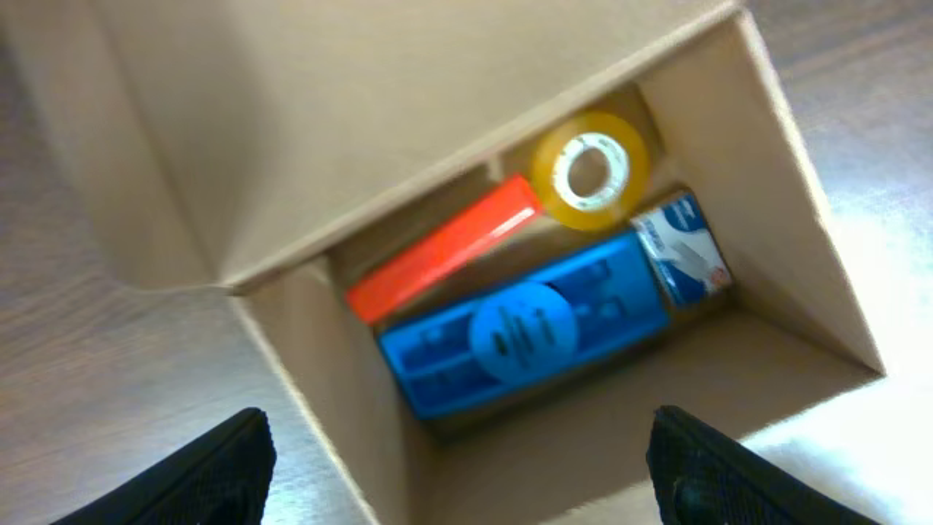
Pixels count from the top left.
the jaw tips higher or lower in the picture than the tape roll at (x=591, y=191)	lower
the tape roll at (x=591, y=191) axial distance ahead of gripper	6 in
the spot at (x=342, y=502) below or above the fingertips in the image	below
